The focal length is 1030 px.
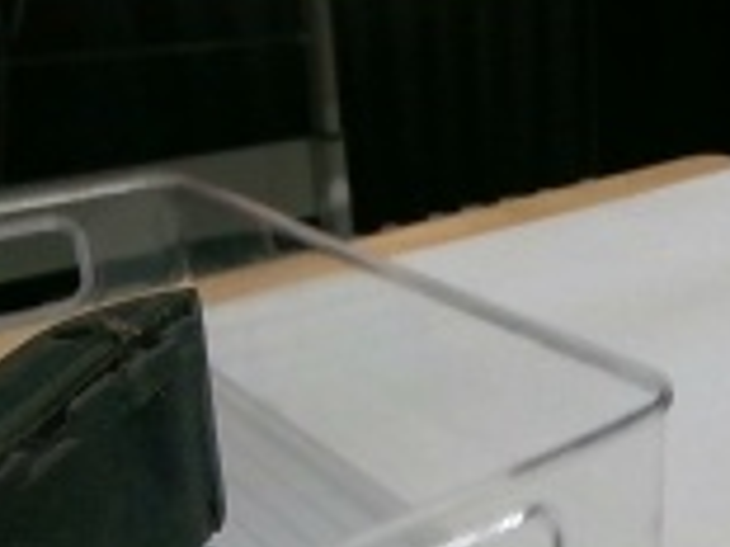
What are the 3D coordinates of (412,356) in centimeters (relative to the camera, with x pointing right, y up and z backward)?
(1.4, -2.2, -27.9)

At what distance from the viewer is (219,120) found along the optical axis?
2.151m

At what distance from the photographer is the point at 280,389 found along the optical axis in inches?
13.97

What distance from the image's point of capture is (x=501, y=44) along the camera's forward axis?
270.5 centimetres

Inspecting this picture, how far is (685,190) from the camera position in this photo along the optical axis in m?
0.624

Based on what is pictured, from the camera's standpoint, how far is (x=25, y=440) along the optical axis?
0.241 feet

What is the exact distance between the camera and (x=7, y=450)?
7.2 cm

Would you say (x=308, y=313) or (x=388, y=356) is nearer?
(x=388, y=356)

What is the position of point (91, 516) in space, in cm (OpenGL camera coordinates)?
(-1.8, -1.7, -7.7)

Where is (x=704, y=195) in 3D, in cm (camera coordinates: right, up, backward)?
(21.0, 4.9, -61.3)

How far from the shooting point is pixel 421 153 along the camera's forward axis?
2.650m

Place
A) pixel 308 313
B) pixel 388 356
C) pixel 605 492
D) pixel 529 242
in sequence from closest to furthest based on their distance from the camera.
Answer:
pixel 605 492
pixel 388 356
pixel 308 313
pixel 529 242

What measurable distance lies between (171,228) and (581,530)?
9.03 inches

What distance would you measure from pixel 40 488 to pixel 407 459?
235 millimetres

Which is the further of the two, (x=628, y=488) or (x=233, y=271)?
(x=233, y=271)

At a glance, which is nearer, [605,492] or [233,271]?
[605,492]

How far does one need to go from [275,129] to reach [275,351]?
6.279 ft

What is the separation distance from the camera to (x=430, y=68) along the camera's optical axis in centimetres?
259.9

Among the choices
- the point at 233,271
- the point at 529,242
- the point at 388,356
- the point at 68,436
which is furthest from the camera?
the point at 529,242

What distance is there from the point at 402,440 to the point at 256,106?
6.375 feet

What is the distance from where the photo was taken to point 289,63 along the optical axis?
2.211 m

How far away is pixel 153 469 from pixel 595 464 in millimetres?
115
